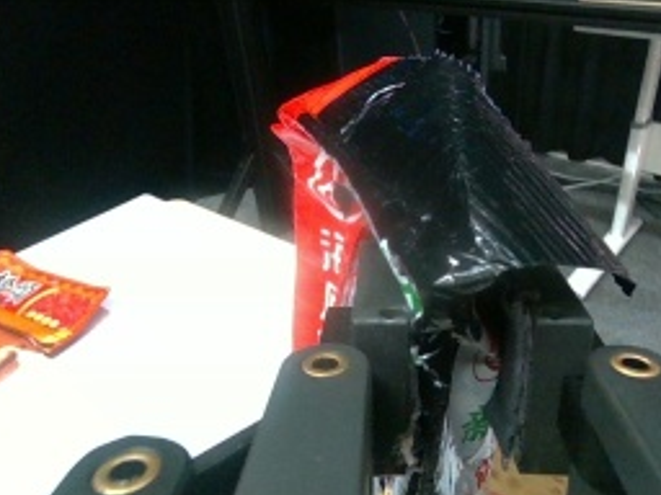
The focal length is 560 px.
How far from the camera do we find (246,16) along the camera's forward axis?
153.8 centimetres

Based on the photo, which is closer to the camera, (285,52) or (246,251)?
(246,251)

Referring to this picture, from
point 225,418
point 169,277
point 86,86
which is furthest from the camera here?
point 86,86

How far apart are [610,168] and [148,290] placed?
192.1cm

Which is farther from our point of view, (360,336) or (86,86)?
(86,86)

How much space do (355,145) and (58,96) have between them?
1345 mm

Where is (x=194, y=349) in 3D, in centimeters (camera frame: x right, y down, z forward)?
(-12.4, 9.5, 53.7)

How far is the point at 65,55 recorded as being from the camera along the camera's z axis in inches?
50.16

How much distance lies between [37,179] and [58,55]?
0.269 m

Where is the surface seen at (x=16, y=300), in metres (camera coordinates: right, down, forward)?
(-0.321, 0.055, 0.616)

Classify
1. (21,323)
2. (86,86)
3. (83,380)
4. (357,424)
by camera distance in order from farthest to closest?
(86,86), (21,323), (83,380), (357,424)

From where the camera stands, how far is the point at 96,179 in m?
1.417

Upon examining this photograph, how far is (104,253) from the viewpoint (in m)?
0.694

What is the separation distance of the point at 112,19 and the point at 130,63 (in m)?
0.106

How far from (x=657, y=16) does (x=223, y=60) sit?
1.159m

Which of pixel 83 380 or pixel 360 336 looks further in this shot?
pixel 83 380

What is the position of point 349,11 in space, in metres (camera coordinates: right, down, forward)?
(0.055, -0.622, 1.484)

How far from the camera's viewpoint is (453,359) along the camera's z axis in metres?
0.086

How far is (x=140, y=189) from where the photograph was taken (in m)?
1.540

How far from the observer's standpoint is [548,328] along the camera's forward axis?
0.074 meters

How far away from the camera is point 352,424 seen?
6.2 centimetres

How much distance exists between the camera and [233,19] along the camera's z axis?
5.041 feet

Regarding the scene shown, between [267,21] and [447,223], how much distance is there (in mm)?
1636
